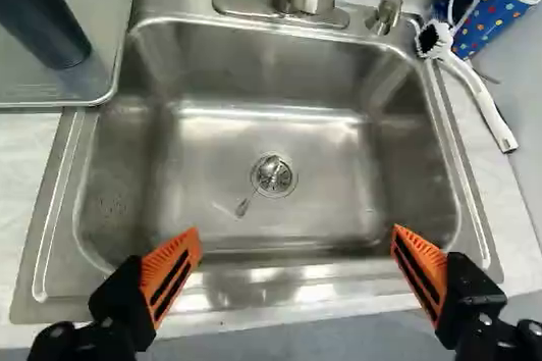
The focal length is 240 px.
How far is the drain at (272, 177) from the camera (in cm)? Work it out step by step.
Actual size ≈ 10.6 cm
Edge pixels: (263, 156), (281, 196)
Apparent size = sqrt((281 - 263)^2 + (196 - 156)^2) = 44 px
Depth = focal length * actual size / apparent size = 240 * 10.6 / 44 = 57.8 cm
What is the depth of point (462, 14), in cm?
45.6
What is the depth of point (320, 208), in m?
0.57
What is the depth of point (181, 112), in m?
0.56
